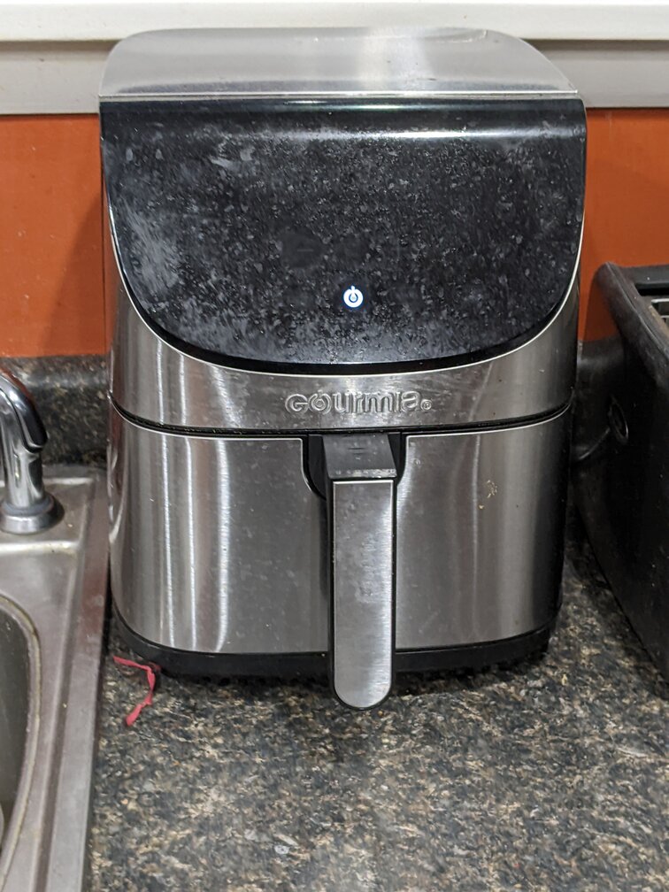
<question>Let me know whether the stainless steel air fryer exceeds 20 centimeters in width.
A) Yes
B) No</question>
<answer>A)</answer>
<question>For a 1.4 centimeters opening, is the stainless steel handle at (360, 565) narrow enough?
A) No
B) Yes</question>
<answer>A)</answer>
<question>Camera distance of the stainless steel handle at (360, 565)?
A) 42.1 centimeters
B) 83.1 centimeters
C) 21.3 centimeters
D) 10.8 centimeters</question>
<answer>B)</answer>
<question>What's the end-to-end length of the rounded top of appliance?
A) 53.2 centimeters
B) 104.6 centimeters
C) 27.1 centimeters
D) 205.6 centimeters</question>
<answer>C)</answer>
<question>What would a ruler say the stainless steel handle at (360, 565) is, lengthwise?
A) 8.4 centimeters
B) 14.4 centimeters
C) 4.9 centimeters
D) 24.7 centimeters</question>
<answer>B)</answer>
<question>Along whichever side is longest, how long is the stainless steel air fryer?
A) 16.8 centimeters
B) 35.8 centimeters</question>
<answer>B)</answer>
